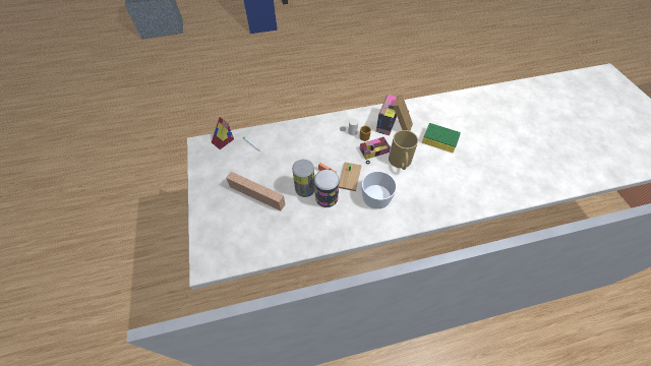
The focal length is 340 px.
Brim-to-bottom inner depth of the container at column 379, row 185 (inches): 2.6
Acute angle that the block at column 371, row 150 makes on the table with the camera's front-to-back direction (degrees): 70
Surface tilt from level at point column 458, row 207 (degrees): 0
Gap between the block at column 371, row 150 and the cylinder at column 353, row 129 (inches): 2.6
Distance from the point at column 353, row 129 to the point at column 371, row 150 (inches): 4.4
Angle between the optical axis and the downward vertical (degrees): 34
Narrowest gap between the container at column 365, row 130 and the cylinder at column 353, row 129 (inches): 0.5
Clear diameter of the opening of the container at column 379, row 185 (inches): 4.0
